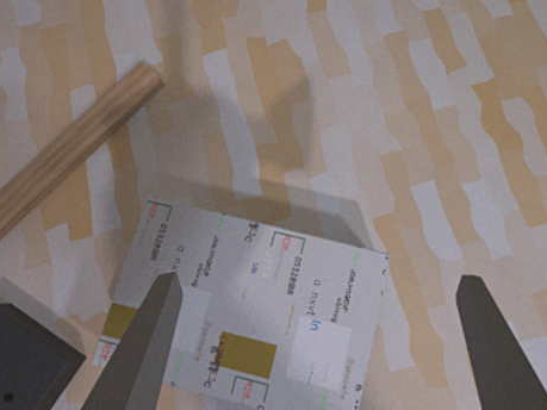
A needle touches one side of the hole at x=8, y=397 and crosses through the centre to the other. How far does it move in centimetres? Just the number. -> 0.6
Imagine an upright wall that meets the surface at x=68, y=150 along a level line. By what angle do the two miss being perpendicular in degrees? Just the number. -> 0
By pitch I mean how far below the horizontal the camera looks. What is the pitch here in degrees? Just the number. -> 76
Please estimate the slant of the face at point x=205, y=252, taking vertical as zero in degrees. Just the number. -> 90
